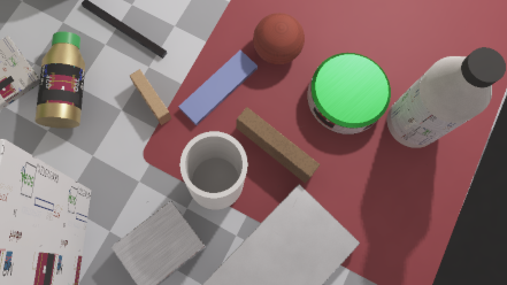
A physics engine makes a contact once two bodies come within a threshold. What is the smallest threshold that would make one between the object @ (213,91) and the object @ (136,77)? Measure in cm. 1.3
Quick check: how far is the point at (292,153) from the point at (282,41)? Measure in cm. 11.7
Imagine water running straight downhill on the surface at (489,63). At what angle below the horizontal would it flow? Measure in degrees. 0
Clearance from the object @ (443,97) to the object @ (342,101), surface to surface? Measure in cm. 0.7
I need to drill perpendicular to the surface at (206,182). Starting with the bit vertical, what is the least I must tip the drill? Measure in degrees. 0
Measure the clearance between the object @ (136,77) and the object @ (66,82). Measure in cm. 5.0
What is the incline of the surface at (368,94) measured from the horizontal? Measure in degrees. 0
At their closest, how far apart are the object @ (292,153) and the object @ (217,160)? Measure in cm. 3.0
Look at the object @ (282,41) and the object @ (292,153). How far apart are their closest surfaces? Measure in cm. 6.1
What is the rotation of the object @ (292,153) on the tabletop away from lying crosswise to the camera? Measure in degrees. 39
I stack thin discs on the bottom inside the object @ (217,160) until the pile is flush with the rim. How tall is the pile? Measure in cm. 9.5
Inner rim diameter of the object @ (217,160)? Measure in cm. 5.1
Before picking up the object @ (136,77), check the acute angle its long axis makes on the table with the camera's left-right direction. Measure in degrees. 55
